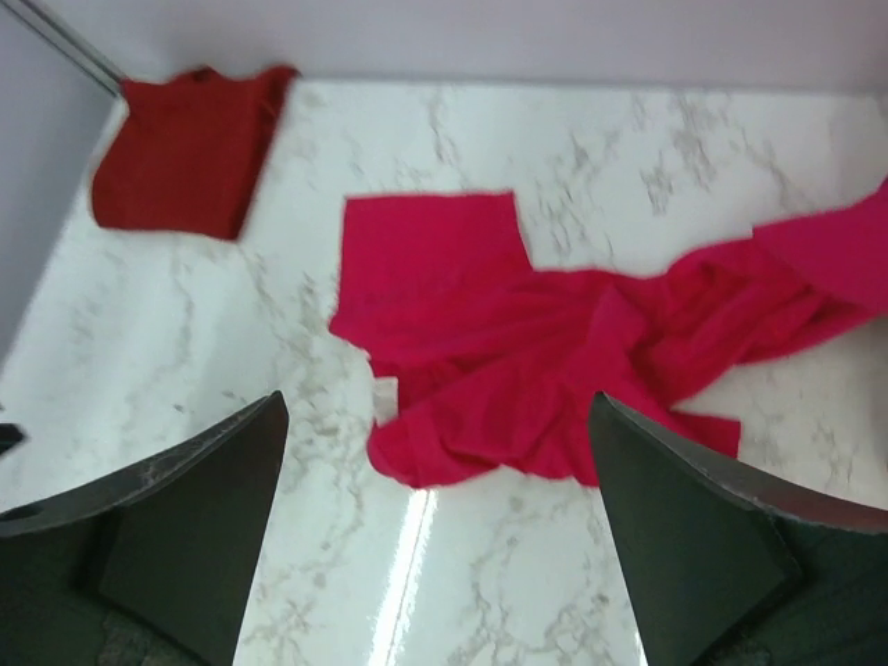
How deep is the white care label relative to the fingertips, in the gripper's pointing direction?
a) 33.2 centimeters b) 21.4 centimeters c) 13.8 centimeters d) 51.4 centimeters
b
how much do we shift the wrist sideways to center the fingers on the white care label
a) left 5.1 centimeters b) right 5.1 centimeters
a
